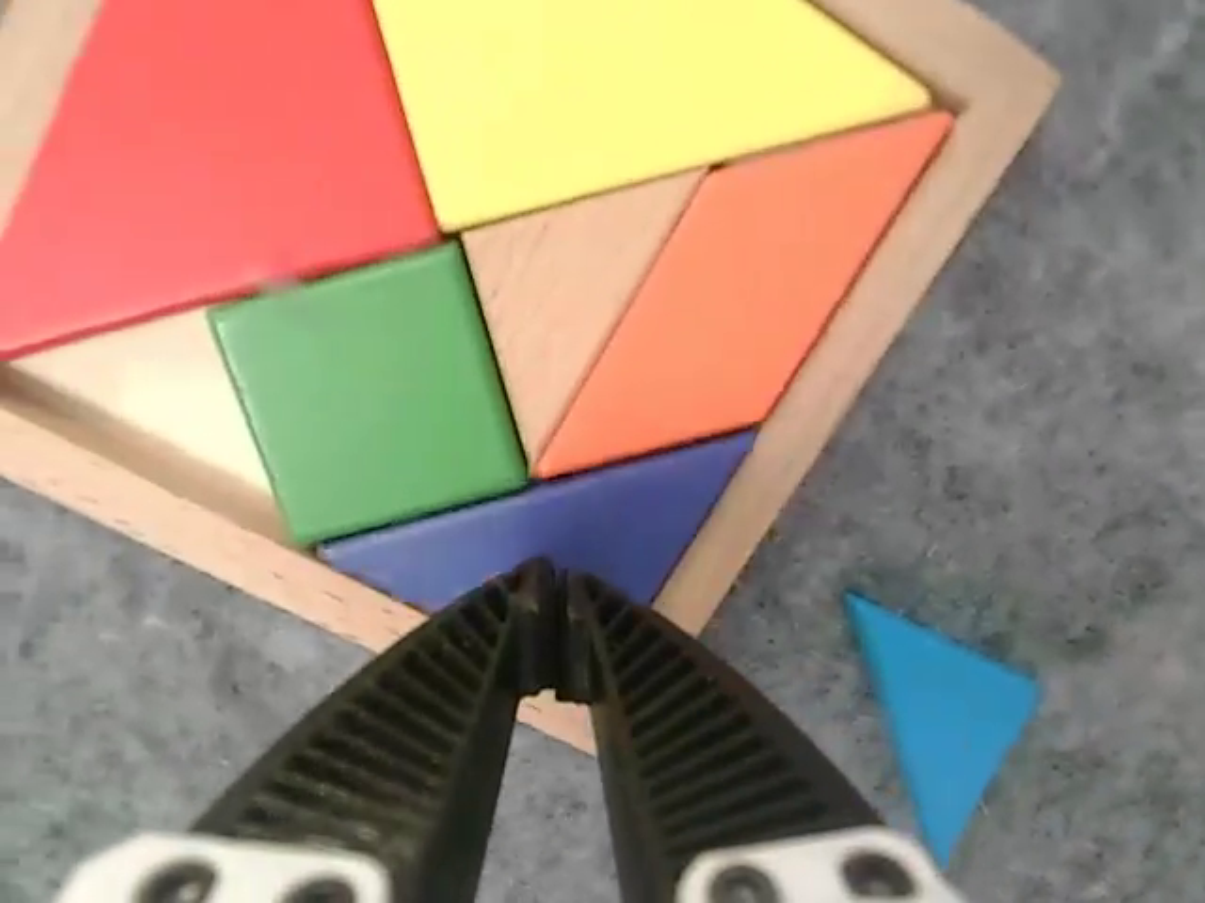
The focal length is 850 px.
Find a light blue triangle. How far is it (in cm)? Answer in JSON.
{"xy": [944, 706], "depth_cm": 13.7}
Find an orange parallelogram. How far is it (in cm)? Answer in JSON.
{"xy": [754, 283], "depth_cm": 11.9}
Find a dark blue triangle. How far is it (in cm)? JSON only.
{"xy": [545, 527], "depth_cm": 12.5}
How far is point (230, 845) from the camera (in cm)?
7.2
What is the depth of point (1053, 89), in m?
0.116
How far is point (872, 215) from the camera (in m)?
0.118
